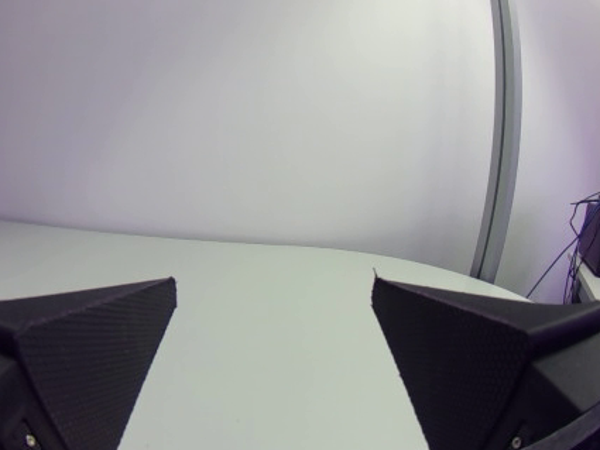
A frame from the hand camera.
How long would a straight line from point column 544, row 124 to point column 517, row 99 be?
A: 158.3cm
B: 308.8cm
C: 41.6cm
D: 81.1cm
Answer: C
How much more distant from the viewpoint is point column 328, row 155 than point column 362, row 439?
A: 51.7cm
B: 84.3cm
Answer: A
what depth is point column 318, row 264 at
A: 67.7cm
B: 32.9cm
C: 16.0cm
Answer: A
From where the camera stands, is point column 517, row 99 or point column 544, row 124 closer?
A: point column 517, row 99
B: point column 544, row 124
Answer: A
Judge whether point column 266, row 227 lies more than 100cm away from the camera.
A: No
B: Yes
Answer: A
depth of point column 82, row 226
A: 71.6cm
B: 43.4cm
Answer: A
